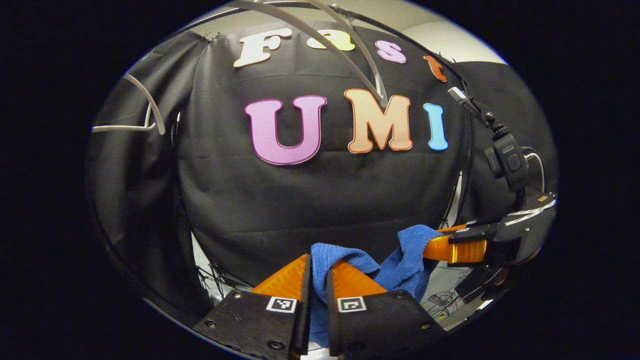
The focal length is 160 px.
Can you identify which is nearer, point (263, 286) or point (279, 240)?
point (263, 286)

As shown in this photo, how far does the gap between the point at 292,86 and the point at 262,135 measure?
25.2 centimetres

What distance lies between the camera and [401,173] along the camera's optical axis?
2.065 ft

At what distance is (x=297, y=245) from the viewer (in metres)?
0.675

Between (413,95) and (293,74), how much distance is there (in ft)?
1.854

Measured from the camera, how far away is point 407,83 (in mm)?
553

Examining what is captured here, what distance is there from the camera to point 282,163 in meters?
0.572

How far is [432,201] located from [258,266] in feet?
3.313

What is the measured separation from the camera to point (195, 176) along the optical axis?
0.539 m

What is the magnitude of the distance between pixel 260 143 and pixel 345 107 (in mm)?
354

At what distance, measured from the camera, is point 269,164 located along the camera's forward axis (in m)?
0.575

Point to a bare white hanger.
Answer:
(338, 54)

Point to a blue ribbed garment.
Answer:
(395, 265)

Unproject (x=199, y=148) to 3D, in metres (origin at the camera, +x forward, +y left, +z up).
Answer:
(0.521, 0.509, 0.163)

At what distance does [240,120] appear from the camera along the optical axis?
1.730 ft

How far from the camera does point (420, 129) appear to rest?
2.006ft

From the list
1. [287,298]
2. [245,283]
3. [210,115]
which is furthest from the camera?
[245,283]

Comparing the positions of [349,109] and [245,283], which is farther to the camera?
[245,283]

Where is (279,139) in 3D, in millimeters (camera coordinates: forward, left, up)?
(556, 149, 180)
